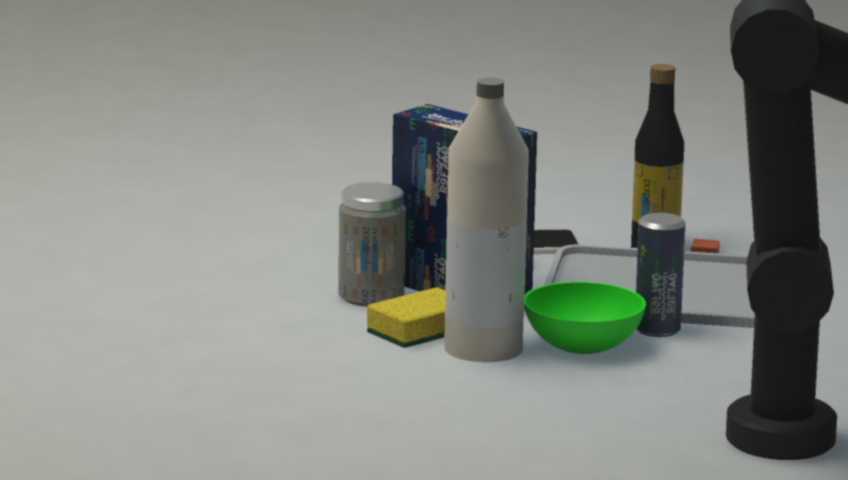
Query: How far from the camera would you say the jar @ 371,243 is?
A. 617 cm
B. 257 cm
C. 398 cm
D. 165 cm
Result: C. 398 cm
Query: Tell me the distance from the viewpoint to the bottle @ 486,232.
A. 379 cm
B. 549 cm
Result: A. 379 cm
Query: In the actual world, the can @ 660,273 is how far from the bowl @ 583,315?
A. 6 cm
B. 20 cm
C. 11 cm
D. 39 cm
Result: C. 11 cm
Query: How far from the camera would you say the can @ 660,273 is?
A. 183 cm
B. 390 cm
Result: B. 390 cm
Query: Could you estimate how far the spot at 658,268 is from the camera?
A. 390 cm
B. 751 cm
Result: A. 390 cm
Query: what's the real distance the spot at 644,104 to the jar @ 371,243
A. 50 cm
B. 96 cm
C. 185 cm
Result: B. 96 cm
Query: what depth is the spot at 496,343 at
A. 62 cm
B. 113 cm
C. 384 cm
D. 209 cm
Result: C. 384 cm
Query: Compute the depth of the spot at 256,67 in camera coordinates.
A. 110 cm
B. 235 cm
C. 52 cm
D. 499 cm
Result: D. 499 cm
